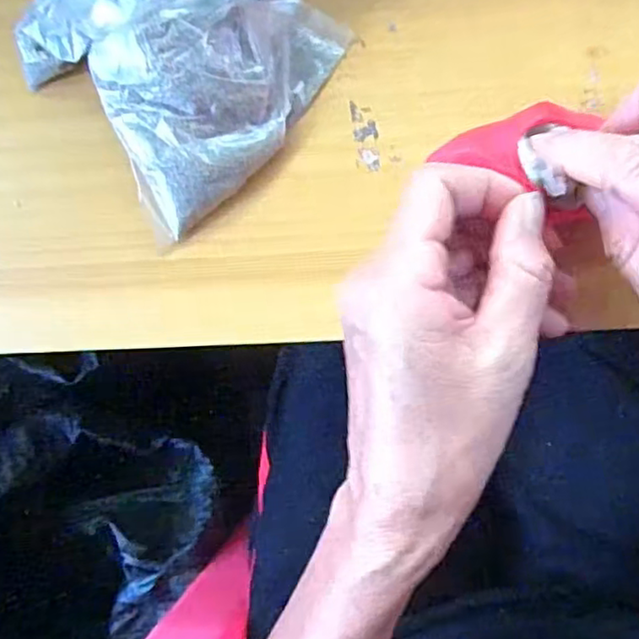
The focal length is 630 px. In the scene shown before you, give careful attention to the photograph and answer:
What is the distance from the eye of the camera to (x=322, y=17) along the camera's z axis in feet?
0.850

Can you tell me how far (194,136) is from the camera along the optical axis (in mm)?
259

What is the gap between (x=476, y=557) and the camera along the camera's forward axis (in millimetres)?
369

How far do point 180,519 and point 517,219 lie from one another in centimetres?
44.4

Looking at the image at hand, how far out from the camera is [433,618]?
36.6 centimetres

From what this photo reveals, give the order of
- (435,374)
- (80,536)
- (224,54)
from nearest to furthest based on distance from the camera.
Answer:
(435,374) → (224,54) → (80,536)

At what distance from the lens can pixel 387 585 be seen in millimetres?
211

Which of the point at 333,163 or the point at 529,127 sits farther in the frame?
the point at 333,163

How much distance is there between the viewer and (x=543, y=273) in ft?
0.657

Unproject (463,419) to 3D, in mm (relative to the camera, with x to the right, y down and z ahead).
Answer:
(45, 31, 195)

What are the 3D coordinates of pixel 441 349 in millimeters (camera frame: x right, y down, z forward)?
(38, 9, 194)

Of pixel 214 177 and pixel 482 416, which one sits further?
pixel 214 177

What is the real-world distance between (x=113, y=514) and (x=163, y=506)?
0.041 m

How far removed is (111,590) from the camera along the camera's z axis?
0.560 m

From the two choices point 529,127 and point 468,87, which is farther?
point 468,87

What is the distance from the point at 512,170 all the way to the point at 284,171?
10.0 centimetres

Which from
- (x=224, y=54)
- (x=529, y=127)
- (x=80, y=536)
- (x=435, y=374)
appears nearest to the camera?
(x=435, y=374)

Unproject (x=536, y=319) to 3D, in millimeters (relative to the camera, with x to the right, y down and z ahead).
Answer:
(70, 0, 201)

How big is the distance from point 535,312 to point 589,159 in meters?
0.052

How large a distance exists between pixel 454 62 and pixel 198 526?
436mm

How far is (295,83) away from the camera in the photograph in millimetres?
262

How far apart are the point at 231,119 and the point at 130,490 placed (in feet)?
1.321

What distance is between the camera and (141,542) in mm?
548
